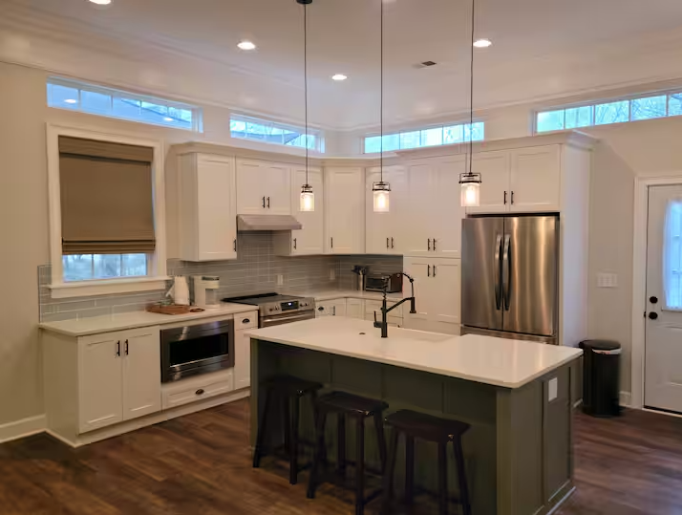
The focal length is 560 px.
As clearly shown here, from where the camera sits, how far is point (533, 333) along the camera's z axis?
510 cm

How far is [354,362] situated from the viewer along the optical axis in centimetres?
378

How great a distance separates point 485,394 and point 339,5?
3.04 meters

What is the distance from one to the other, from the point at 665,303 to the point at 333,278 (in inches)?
152

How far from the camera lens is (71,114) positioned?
477 cm

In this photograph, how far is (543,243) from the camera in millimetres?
5008

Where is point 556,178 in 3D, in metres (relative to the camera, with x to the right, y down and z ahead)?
(1.92, -0.71, 4.98)

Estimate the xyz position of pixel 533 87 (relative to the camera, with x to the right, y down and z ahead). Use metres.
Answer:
(1.96, -1.73, 5.68)

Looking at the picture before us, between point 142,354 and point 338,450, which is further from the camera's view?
point 142,354

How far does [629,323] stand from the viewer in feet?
17.3

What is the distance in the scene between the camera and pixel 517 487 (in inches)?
115

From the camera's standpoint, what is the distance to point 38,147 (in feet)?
15.0

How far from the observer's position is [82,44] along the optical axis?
4773mm

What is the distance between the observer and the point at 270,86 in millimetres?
6391

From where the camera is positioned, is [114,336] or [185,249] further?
[185,249]

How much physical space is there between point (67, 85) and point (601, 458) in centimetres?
522

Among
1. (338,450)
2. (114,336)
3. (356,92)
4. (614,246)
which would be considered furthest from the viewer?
(356,92)

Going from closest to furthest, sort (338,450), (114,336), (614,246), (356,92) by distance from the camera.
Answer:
(338,450)
(114,336)
(614,246)
(356,92)

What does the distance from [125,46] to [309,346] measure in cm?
337

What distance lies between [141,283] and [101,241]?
55cm

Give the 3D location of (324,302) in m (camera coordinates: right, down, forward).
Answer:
(-0.20, 0.52, 6.52)

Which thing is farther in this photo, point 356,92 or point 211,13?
point 356,92

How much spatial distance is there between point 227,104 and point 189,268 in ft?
5.97
